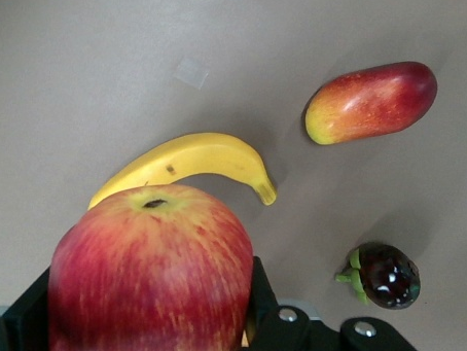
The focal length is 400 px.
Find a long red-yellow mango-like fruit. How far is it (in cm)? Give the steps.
Location: (372, 101)
Opposite edges: (304, 116), (437, 89)
Apparent size = sqrt((437 - 304)^2 + (116 - 89)^2) = 136 px
Physical size: about 11.7 cm
Distance = focal length * physical size / apparent size = 400 * 11.7 / 136 = 34.4 cm
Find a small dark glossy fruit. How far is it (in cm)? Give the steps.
Location: (385, 275)
Opposite edges: (362, 300), (402, 252)
Apparent size = sqrt((402 - 362)^2 + (300 - 252)^2) = 62 px
Physical size: about 6.4 cm
Distance = focal length * physical size / apparent size = 400 * 6.4 / 62 = 41.3 cm
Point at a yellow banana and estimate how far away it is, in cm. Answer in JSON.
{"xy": [187, 166], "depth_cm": 37.3}
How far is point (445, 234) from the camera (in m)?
0.42
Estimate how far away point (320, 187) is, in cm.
41.4
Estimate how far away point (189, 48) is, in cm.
39.4
